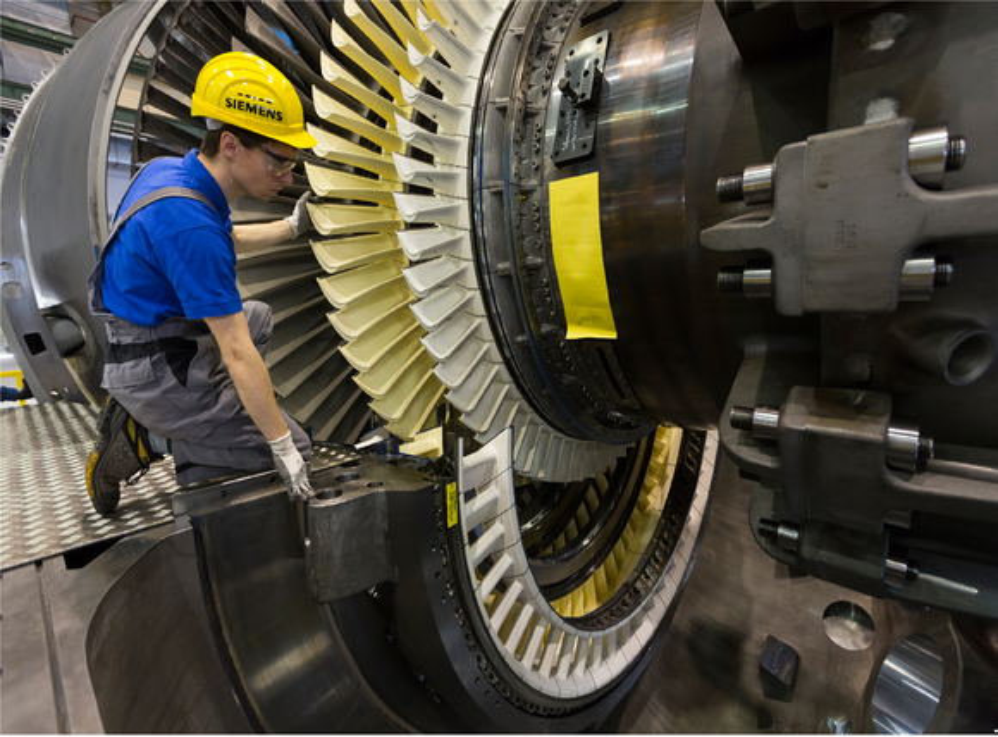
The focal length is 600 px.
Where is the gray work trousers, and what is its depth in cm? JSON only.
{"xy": [191, 393], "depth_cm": 152.1}
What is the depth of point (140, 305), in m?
1.461
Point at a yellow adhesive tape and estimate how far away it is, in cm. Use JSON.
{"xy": [580, 257], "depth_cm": 152.5}
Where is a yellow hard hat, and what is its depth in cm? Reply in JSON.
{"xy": [250, 99], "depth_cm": 150.5}
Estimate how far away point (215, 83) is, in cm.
148.8
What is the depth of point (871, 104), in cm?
101.9
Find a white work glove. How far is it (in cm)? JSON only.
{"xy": [291, 467], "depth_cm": 141.7}
